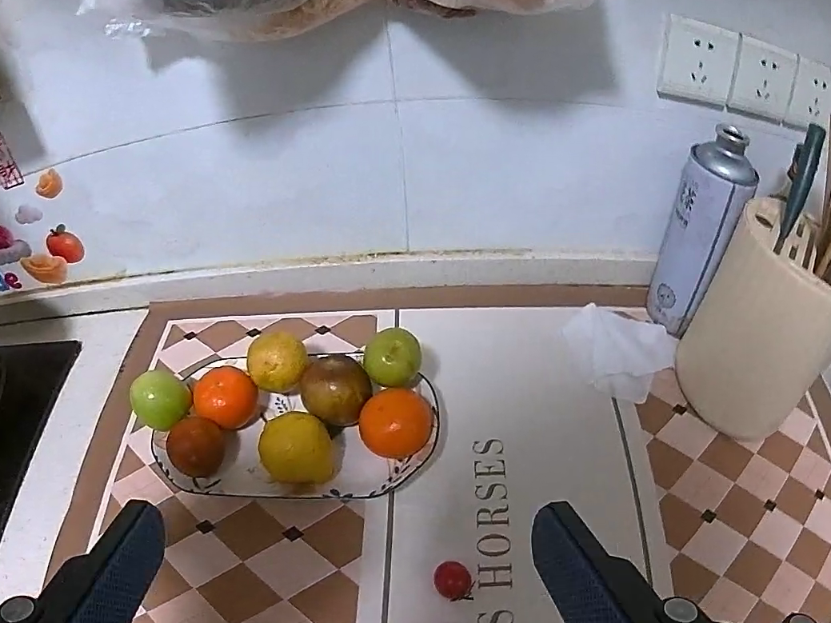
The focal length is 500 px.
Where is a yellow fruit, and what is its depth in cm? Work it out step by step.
Position in the image: (293, 445)
Opposite edges: (258, 447), (333, 447)
Apparent span = 333 − 258 = 75 px
Actual span ≈ 6.1 cm
Depth = focal length × actual span / apparent span = 500 × 6.1 / 75 = 40.7 cm
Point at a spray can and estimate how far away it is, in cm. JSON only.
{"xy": [716, 185], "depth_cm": 33.7}
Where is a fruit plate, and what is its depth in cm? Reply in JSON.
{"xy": [365, 474], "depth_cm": 41.9}
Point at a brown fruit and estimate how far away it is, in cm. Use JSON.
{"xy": [196, 441], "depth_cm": 41.1}
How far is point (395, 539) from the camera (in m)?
0.389
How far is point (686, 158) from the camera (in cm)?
39.8
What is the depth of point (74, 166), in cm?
46.8
